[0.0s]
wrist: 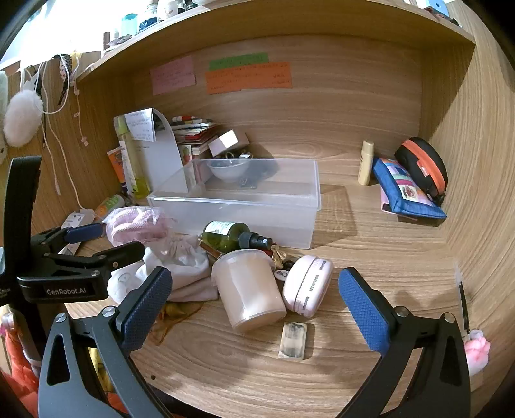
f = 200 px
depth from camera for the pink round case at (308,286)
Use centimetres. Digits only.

16.0

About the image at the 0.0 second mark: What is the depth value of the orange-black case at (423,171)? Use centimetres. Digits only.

24.6

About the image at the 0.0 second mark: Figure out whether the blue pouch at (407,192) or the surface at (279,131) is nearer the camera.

blue pouch at (407,192)

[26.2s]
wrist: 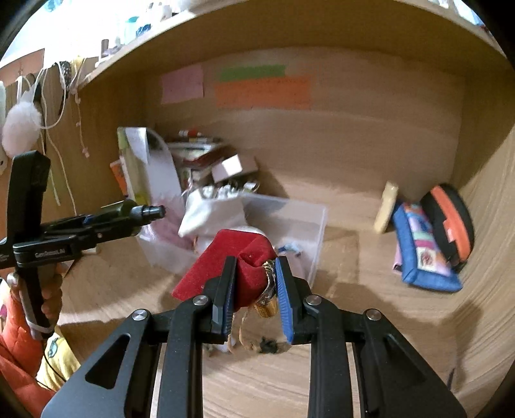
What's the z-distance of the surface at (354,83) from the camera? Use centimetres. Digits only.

26.2

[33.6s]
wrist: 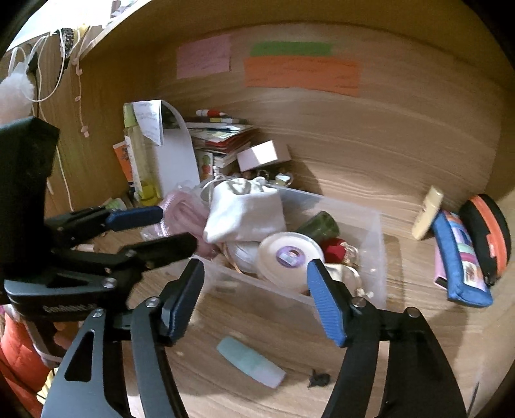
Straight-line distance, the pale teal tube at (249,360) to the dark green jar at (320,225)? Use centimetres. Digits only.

17.6

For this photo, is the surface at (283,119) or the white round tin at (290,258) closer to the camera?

white round tin at (290,258)

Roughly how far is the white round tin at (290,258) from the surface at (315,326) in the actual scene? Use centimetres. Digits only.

7.5

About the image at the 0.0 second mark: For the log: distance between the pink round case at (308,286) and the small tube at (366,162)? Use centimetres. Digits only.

33.5

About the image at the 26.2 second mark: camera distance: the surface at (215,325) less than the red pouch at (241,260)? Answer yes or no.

Yes

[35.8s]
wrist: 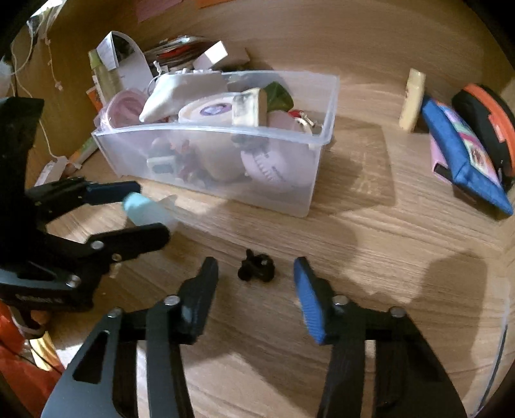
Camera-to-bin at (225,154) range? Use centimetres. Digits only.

12.8

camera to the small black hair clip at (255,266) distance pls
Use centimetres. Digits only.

11.8

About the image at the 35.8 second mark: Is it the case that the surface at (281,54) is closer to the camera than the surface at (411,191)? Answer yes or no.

No

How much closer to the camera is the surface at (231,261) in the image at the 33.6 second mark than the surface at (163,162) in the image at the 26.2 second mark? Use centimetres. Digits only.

14.4

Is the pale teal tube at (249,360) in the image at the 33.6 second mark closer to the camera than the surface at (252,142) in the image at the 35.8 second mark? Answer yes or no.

No

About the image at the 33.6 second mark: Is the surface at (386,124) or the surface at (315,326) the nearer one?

surface at (315,326)

